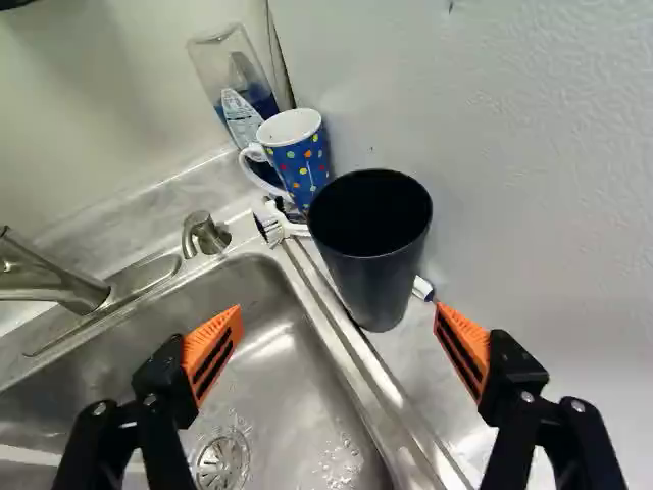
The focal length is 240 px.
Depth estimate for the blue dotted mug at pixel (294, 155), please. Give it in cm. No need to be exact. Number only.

31

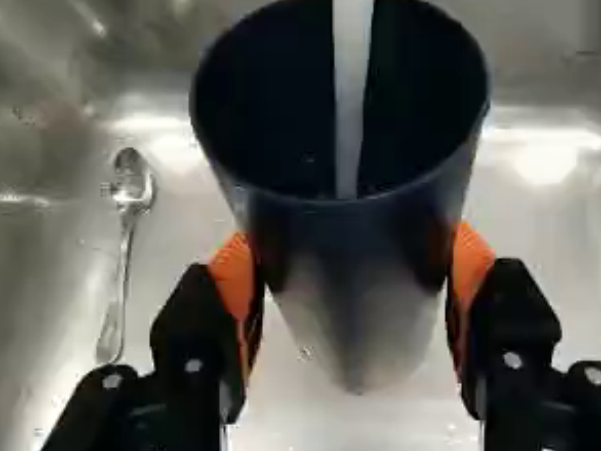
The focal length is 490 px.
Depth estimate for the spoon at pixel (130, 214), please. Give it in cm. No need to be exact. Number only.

44

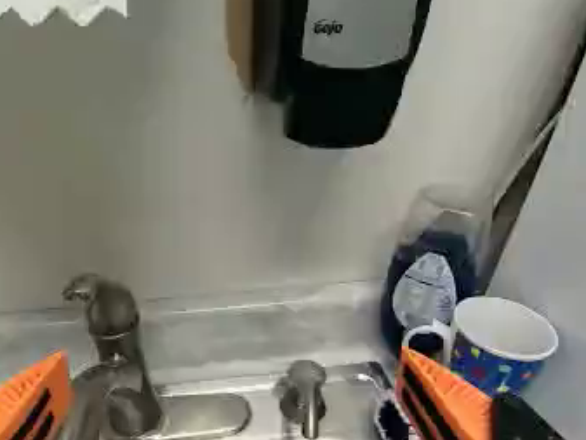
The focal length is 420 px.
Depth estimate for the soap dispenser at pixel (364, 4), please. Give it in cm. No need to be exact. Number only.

30

